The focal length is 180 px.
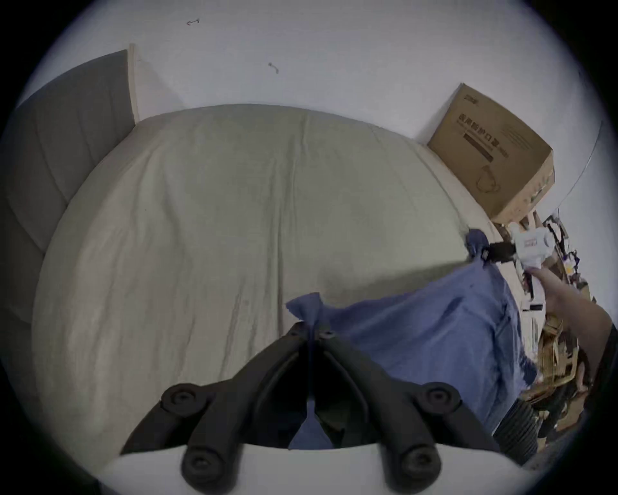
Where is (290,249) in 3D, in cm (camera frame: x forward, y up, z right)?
(24.6, -0.2, -2.6)

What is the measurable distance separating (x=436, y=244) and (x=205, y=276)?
1.379 ft

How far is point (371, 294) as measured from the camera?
0.771ft

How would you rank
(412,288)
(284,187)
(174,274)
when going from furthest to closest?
(284,187) > (412,288) > (174,274)

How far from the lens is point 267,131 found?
43.8 centimetres

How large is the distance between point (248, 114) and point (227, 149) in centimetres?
28.4

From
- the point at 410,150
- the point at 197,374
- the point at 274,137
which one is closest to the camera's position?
the point at 197,374

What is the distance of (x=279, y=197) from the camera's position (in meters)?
0.297

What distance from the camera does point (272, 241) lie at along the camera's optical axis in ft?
0.809

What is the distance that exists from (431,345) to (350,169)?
1.273 ft

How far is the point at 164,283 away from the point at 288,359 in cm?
20.2

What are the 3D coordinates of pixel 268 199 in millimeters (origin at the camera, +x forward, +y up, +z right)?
(289, 81, -67)

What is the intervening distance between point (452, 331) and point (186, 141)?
2.339 feet

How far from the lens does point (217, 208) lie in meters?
0.257

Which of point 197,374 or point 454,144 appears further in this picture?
point 454,144

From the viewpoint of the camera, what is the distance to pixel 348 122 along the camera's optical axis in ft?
2.095

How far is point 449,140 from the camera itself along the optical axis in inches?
27.34

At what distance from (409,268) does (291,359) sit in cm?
26.8

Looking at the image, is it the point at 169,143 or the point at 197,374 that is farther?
the point at 169,143

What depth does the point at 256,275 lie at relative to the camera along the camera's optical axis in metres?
0.216

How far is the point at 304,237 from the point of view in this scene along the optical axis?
0.263 m

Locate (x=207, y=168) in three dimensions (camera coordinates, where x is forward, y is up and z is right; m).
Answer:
(0.306, 0.160, -0.203)
